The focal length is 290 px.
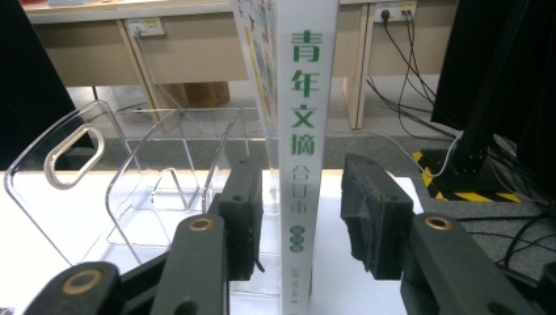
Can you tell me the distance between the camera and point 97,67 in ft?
5.085

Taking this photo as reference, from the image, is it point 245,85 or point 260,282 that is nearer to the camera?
point 260,282

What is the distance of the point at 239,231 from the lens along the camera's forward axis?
0.075 metres

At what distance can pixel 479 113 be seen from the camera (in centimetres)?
113.0

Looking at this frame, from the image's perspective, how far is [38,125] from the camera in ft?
4.536

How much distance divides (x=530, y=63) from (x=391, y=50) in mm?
536

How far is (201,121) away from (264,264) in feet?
0.569

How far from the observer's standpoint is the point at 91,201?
1.292 ft

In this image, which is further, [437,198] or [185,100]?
[185,100]

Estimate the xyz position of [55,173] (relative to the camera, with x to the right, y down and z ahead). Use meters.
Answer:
(-0.205, 0.015, 0.261)

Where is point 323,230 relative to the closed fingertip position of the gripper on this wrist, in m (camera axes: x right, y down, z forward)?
(0.044, 0.077, 0.218)

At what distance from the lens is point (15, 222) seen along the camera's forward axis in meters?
0.378

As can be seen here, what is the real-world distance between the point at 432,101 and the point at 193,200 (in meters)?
1.491

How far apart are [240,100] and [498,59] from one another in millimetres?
1453

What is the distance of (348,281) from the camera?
27.9 cm

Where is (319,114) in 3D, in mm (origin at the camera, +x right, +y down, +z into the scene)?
(14, -14, 95)

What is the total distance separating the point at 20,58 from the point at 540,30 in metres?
1.971

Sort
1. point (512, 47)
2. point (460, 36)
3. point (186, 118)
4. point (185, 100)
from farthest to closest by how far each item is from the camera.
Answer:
point (185, 100) > point (460, 36) > point (512, 47) > point (186, 118)

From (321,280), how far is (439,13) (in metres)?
1.382

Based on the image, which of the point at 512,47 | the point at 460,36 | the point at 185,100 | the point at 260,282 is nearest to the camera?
the point at 260,282

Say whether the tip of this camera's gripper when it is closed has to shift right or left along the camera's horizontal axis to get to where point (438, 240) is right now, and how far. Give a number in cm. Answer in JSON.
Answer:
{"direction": "right", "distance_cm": 2.6}

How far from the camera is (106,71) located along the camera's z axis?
156.2cm

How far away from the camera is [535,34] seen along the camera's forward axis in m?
0.920

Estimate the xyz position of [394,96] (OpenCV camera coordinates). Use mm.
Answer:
(754, -400, 1847)

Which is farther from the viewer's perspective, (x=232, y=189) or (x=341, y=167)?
(x=341, y=167)

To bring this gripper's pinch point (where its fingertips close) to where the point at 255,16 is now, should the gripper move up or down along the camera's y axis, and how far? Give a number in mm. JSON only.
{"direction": "up", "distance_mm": 97}

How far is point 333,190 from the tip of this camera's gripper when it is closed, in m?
0.278
